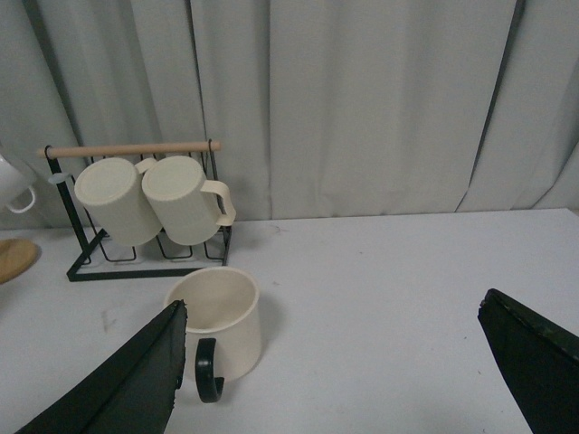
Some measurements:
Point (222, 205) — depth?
It's about 0.503 m away.

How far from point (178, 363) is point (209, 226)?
0.403 m

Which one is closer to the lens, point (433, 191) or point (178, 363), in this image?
Point (178, 363) is closer.

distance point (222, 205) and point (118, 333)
Roughly 0.207 m.

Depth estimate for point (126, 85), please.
Depth: 0.496 m.

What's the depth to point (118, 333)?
0.437 m.

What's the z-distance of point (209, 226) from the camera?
0.486 m from the camera.

